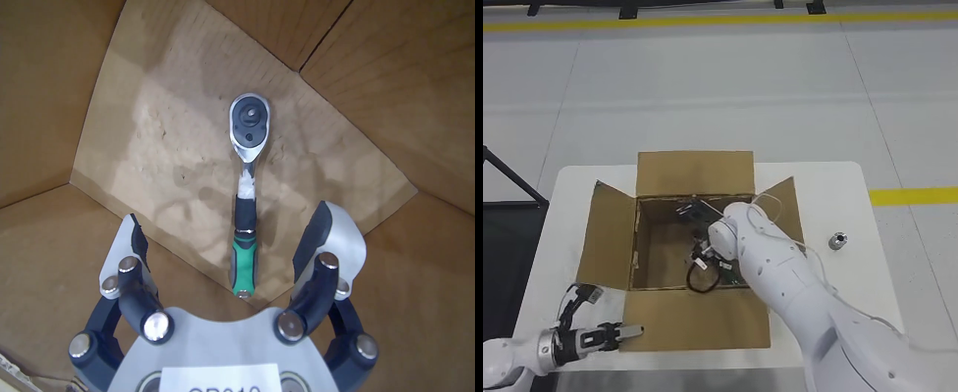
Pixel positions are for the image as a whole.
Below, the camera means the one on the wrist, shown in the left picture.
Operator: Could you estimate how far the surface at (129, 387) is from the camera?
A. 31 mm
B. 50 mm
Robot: B. 50 mm
